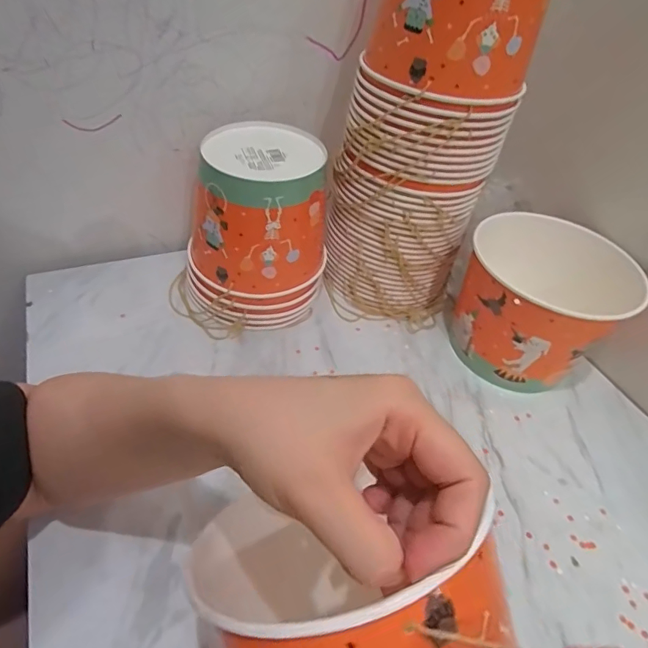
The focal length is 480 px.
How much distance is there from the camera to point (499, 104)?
0.436 m

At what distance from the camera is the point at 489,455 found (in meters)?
0.495

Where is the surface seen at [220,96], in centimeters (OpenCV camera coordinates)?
(-11.9, -26.2, 51.5)

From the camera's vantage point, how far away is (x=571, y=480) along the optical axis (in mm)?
495

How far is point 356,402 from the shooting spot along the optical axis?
0.215 metres

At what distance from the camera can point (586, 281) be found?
22.16 inches

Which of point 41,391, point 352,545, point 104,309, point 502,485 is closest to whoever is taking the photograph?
point 352,545

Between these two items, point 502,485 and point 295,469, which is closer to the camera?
point 295,469

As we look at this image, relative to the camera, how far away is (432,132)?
17.13 inches

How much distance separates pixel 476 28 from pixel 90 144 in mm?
402

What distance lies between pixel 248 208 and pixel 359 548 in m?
0.339

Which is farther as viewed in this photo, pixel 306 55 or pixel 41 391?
pixel 306 55

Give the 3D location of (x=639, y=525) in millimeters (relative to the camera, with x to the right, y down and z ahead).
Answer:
(269, 169, 473)

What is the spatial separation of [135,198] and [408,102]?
0.342 m

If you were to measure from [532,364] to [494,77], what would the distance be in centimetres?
27.9

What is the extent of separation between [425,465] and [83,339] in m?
0.428

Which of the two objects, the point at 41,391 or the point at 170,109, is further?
the point at 170,109

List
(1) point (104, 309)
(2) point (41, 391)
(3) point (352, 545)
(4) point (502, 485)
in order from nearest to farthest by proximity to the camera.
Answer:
(3) point (352, 545) → (2) point (41, 391) → (4) point (502, 485) → (1) point (104, 309)

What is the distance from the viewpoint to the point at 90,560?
0.372m

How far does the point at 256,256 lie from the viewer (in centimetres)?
48.4

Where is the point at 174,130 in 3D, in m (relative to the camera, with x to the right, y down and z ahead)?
(-0.172, -0.225, 0.519)

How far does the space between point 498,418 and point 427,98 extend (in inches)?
12.69

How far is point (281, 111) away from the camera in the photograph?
1.816ft
